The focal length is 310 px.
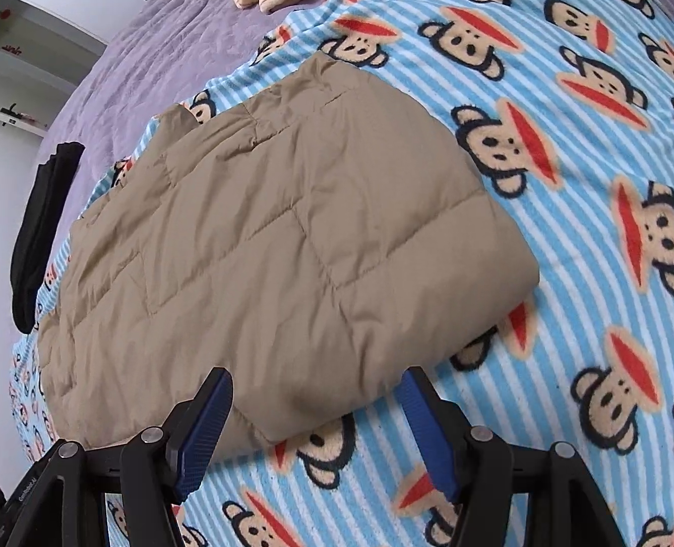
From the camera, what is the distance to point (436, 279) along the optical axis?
0.132 m

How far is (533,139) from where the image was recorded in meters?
0.174

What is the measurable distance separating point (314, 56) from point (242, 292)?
0.208m

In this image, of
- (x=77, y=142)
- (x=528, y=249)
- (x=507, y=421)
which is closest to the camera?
(x=528, y=249)

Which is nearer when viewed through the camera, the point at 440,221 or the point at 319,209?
the point at 440,221

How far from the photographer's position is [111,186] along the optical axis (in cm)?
37.3

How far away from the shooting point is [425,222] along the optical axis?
0.458ft

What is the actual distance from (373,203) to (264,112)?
0.458 feet

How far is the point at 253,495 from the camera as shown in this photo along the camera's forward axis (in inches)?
7.59

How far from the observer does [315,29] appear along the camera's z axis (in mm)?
254

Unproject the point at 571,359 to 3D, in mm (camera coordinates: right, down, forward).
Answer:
(145, 49, 144)

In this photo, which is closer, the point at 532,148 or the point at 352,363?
the point at 352,363

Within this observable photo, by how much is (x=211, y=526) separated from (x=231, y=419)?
0.550 ft

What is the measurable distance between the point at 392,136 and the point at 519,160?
0.320 feet

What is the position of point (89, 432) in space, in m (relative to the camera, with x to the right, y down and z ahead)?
(-0.234, 0.149, 0.195)

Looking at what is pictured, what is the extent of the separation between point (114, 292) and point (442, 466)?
248mm

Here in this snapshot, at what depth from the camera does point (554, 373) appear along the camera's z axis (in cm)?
14.8

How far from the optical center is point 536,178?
172 millimetres

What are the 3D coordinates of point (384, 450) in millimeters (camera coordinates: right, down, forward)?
(32, 112, 174)

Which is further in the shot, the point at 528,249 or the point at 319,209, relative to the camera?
the point at 319,209

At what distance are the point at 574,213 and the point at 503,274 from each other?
99 millimetres

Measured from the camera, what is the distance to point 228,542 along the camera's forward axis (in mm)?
189

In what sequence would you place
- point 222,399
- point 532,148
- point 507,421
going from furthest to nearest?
point 532,148 → point 507,421 → point 222,399
